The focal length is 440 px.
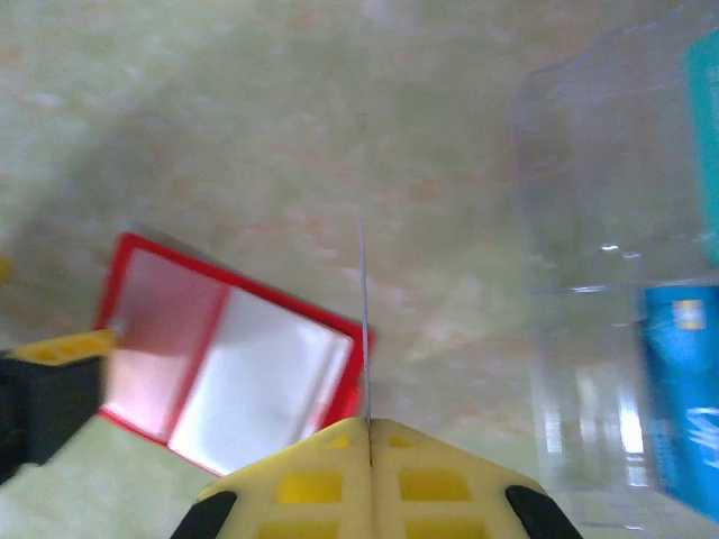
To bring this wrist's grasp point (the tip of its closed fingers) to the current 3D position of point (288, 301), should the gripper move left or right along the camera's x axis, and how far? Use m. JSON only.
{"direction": "left", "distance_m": 0.043}

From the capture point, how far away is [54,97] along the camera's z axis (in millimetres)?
276

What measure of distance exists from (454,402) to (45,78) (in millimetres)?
320

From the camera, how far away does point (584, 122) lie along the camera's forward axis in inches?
8.60

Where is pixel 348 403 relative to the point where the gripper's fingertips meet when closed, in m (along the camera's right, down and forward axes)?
(-0.009, 0.034, 0.139)

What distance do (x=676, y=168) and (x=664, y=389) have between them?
0.109m

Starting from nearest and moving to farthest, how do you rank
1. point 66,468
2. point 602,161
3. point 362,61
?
point 602,161 → point 362,61 → point 66,468

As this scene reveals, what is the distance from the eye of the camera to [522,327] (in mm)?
219

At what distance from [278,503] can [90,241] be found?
260 millimetres

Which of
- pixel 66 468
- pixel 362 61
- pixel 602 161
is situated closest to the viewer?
pixel 602 161

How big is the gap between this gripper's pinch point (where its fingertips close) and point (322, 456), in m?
0.021

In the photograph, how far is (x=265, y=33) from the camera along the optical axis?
9.92 inches

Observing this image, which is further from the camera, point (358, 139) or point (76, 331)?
point (76, 331)

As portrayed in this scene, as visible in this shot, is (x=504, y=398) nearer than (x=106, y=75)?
Yes

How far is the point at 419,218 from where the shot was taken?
23.2 cm

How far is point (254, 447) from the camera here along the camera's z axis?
0.237 metres

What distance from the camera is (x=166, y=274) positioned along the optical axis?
254 mm

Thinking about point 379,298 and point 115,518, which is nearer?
point 379,298

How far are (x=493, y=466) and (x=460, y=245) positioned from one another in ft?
0.546

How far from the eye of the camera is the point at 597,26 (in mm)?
220

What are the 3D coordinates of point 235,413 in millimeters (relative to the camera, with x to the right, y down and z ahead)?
(-71, 80, 242)

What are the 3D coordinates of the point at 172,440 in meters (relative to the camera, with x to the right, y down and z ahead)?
(-0.108, 0.097, 0.246)

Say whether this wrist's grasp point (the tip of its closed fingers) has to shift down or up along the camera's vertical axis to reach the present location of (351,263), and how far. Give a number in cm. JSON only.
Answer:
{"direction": "up", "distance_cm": 4.0}

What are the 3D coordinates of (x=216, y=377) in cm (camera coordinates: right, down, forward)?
(-8.3, 6.1, 24.6)

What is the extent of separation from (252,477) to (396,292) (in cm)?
16.9

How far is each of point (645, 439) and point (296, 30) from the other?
0.917 ft

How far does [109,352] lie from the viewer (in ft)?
0.751
